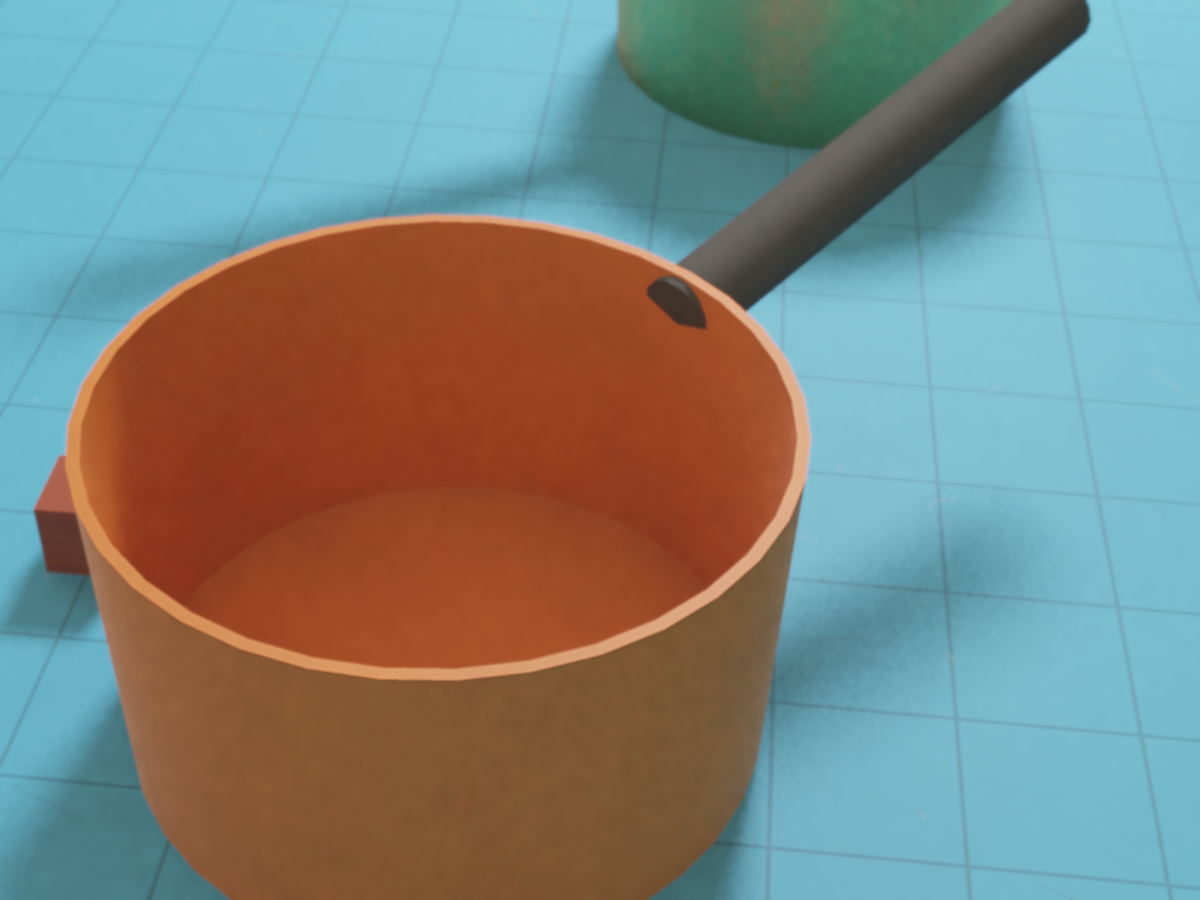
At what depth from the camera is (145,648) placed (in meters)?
0.385

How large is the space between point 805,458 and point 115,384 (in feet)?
0.544

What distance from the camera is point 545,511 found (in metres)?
0.533

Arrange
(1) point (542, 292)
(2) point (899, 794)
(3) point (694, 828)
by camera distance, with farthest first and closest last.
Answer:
1. (1) point (542, 292)
2. (2) point (899, 794)
3. (3) point (694, 828)

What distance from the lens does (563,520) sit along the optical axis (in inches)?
20.86

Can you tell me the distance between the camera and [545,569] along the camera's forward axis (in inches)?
20.22

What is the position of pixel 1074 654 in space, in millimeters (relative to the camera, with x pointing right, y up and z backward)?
(130, -56, -500)

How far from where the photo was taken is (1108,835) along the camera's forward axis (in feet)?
1.482

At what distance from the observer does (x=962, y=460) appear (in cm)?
56.4

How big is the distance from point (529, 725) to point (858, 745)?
133mm

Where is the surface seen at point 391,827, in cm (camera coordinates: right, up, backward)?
(-4.4, -8.0, -38.6)

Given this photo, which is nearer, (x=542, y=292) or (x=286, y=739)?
(x=286, y=739)

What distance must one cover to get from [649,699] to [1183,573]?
216mm

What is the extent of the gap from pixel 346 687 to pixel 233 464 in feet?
0.503

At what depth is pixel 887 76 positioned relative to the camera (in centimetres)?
68.9

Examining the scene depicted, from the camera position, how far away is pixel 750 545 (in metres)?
0.476

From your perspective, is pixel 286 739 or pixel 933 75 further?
pixel 933 75

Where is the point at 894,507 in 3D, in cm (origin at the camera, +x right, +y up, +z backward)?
(8.8, -1.7, -54.5)

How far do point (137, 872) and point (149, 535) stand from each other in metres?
0.087

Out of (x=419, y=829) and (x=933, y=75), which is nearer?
(x=419, y=829)

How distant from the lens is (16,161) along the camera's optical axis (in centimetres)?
68.3

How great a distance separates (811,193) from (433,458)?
13.5 cm

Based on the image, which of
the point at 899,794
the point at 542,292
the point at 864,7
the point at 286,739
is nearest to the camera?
the point at 286,739
